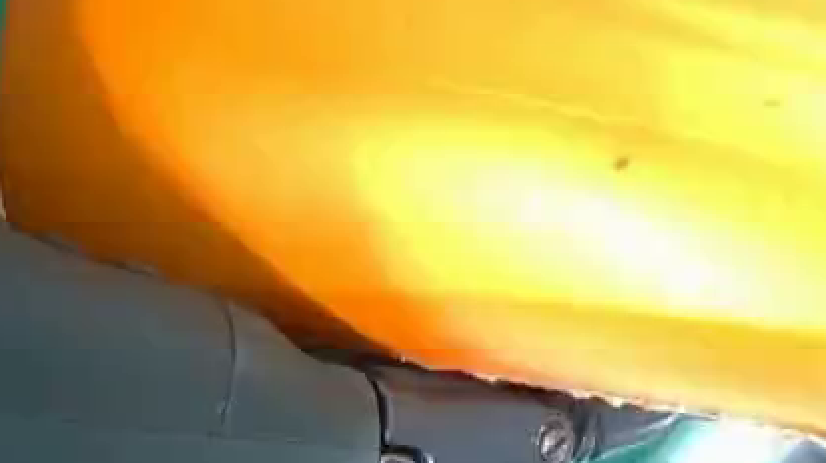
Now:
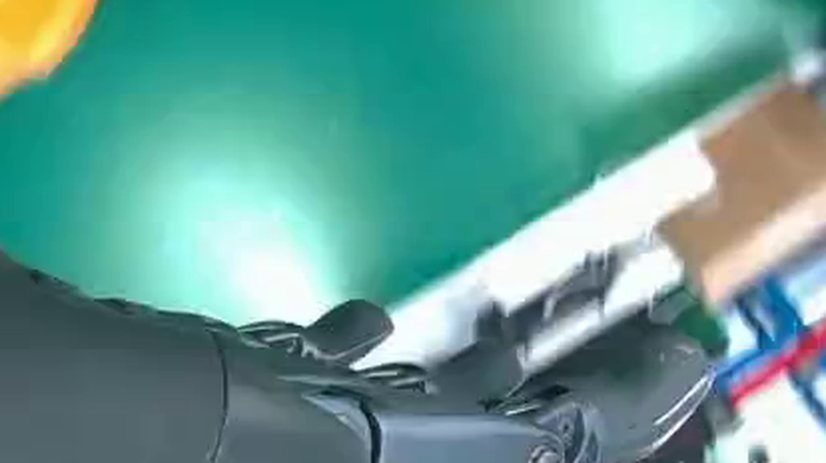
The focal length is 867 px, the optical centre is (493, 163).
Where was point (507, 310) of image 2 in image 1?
out of view
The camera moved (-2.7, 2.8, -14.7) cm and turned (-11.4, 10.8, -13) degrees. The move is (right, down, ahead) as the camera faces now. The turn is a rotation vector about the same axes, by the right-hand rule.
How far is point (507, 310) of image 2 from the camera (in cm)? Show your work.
Match in image 1: out of view, so can't triangulate
Estimated depth ≈ 103.0 cm
